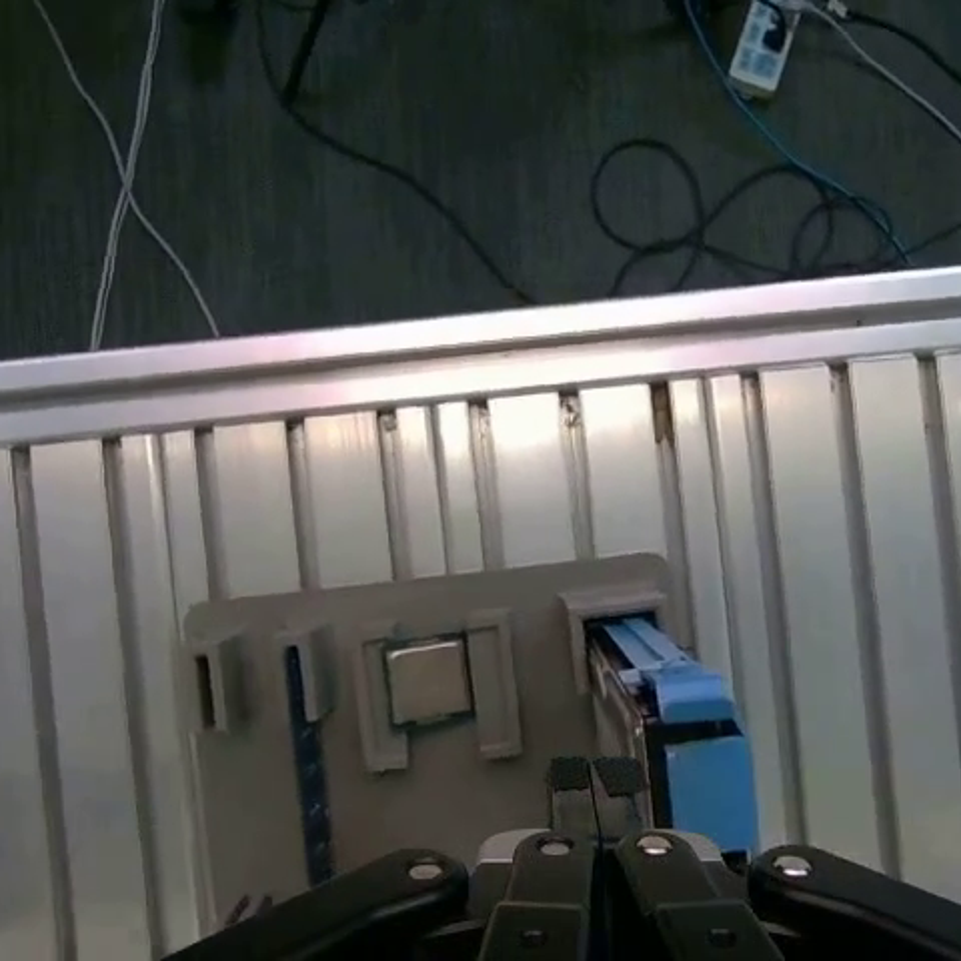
Operator: How wide does the hand have to open to take the small square chip at (429,683)? [cm]
Robot: About 3.2 cm.
Operator: Length of the straight line joining the disk at (683,731) and the small square chip at (429,683)? [cm]
Robot: Estimated: 15.9 cm.
Operator: From where this photo was taken, how far away is the metal table at (905,581)? [cm]
Robot: Somewhere near 35.0 cm.
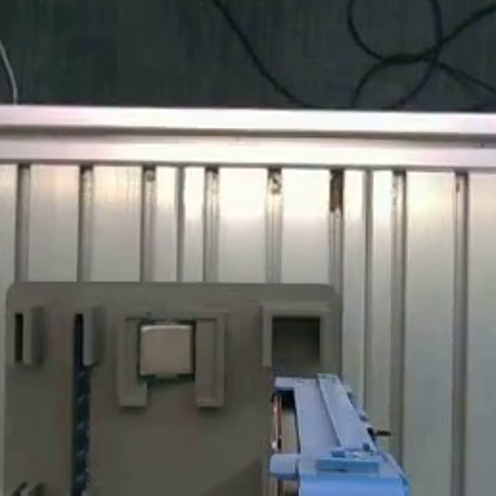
Operator: How wide does the hand have to open to take the small grey chip at (163,353)? [cm]
Robot: About 3.2 cm.
Operator: Length of the straight line joining the small grey chip at (163,353) and the disk at (336,489)? [cm]
Robot: Estimated: 34.4 cm.
Operator: From where this photo was taken, how far away is the small grey chip at (163,353)? [cm]
Robot: Somewhere near 46.4 cm.
